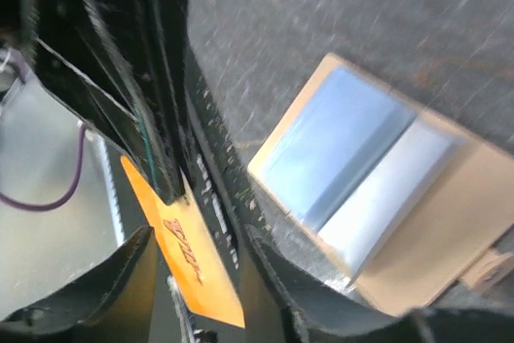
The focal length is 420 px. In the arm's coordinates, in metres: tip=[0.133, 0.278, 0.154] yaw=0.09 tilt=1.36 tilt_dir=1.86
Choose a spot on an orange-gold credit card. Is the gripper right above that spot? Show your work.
Orange-gold credit card: pixel (183, 236)
Going straight down, the gripper lands at: (360, 281)
Error right in the picture ≈ -0.028 m
Error up in the picture ≈ 0.009 m
Picture right, in the arm's axes = (cos(yaw), sin(yaw)) = (cos(0.09), sin(0.09)) = (0.996, 0.090)
Picture up, in the arm's axes = (-sin(yaw), cos(yaw)) = (-0.090, 0.996)
Move = error right * picture right + error up * picture up = -0.028 * (0.996, 0.090) + 0.009 * (-0.090, 0.996) = (-0.029, 0.006) m
New position = tip + move = (0.133, 0.278) + (-0.029, 0.006) = (0.104, 0.284) m
Distance to move = sqrt((-0.029)^2 + 0.006^2) = 0.030 m
Lined up (within 0.02 m)? 0.030 >= 0.02, so no
